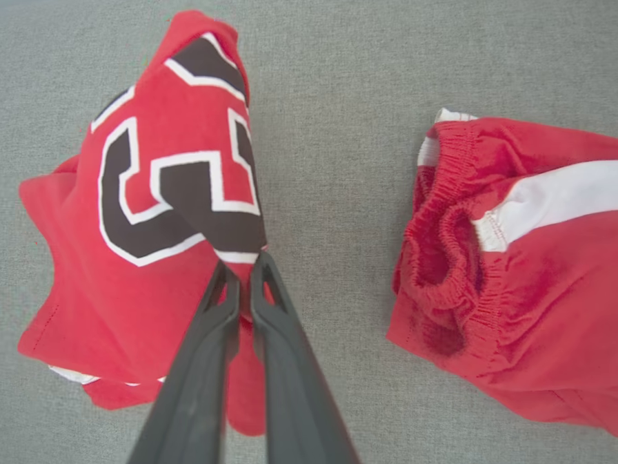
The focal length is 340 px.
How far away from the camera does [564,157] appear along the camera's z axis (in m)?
0.198

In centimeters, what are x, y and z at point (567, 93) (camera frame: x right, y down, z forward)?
(16.7, -9.0, 23.8)

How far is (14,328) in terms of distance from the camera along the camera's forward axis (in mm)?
231

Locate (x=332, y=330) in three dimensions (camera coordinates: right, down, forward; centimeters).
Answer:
(1.4, 6.2, 22.2)

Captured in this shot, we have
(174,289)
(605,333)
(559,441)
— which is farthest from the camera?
(559,441)

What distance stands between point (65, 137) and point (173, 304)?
22.0 centimetres

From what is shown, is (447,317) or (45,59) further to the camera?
(45,59)

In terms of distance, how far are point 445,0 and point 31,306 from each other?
38.2 cm

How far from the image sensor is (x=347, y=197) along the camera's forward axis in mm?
228

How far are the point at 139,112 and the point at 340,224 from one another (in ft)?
0.502

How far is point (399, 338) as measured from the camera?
0.682 feet

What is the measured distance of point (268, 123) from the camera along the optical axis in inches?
9.27

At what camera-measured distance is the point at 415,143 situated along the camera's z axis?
23.2 centimetres

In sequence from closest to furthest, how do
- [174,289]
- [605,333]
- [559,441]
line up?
[174,289] → [605,333] → [559,441]

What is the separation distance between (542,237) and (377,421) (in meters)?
0.143

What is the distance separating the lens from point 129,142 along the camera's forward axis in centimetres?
9.6

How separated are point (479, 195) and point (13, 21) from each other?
41.1cm

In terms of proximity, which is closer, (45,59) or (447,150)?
(447,150)

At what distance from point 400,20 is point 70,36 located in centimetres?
27.1

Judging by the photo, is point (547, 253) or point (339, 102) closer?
point (547, 253)

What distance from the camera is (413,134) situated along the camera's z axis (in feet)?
0.764

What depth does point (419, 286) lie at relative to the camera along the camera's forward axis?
0.180 meters

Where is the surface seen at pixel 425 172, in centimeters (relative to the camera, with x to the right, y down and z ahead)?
(6.8, -3.5, 21.4)
